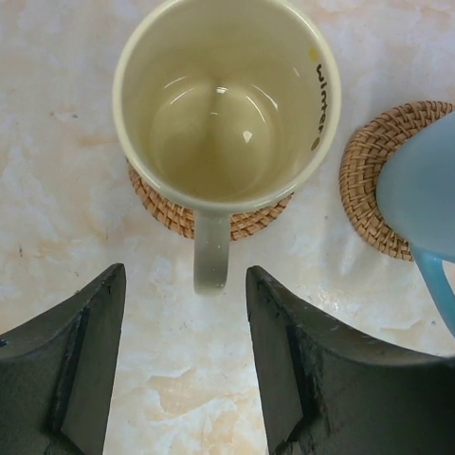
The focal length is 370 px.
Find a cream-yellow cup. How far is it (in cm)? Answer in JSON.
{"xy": [227, 97], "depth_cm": 20.6}
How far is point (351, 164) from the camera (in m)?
0.224
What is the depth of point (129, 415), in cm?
23.5
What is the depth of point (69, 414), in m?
0.080
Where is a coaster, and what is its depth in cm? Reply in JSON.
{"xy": [375, 141], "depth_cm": 22.3}
